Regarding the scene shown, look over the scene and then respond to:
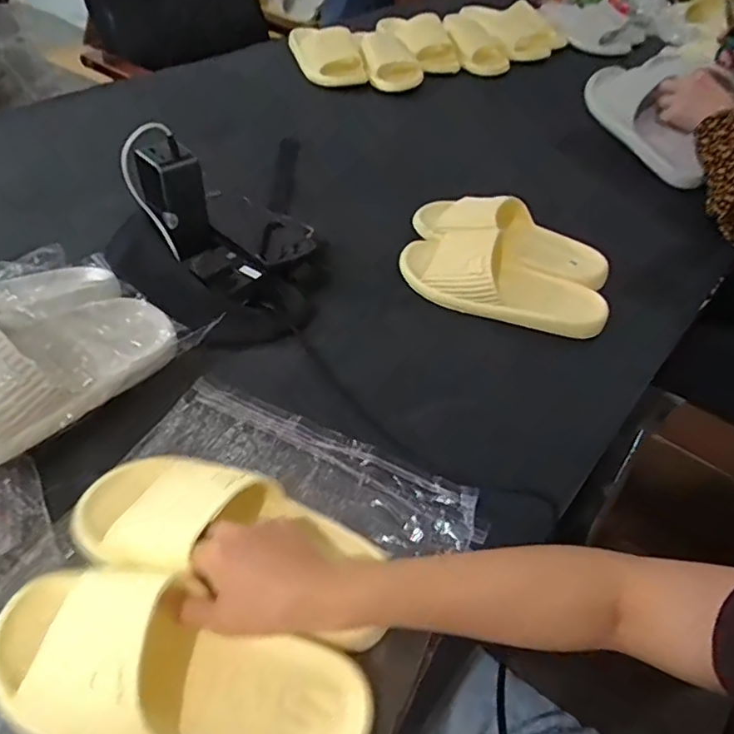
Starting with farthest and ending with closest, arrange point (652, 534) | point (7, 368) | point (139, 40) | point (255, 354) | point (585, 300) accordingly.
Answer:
point (139, 40) > point (652, 534) > point (585, 300) > point (255, 354) > point (7, 368)

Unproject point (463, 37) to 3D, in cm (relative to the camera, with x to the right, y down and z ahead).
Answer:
(22.5, -76.6, 137.8)

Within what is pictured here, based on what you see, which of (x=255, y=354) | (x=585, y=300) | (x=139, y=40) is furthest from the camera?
(x=139, y=40)

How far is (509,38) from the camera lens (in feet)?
4.714

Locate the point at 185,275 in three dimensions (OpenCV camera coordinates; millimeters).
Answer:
(-191, -96, 626)

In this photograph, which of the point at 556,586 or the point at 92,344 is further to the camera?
the point at 92,344

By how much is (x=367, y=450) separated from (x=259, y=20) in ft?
5.730

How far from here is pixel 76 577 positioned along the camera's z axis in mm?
413

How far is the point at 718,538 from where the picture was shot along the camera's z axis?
122.6cm

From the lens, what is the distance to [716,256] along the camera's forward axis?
2.818 feet

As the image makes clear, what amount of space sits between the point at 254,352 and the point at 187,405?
9.3cm

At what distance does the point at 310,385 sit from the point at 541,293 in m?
0.293

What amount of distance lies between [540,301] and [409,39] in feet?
2.784

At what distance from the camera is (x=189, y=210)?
683 mm

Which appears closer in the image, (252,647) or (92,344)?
(252,647)

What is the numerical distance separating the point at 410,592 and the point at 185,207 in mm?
505

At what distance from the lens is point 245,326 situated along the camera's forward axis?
0.618m

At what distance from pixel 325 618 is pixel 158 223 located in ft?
1.546

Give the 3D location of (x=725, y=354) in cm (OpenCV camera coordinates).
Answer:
(63.5, -2.3, 101.1)

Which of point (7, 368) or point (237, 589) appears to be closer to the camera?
point (237, 589)

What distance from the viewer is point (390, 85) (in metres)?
1.143

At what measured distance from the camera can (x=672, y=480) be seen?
1256mm

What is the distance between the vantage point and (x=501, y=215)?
0.725 m
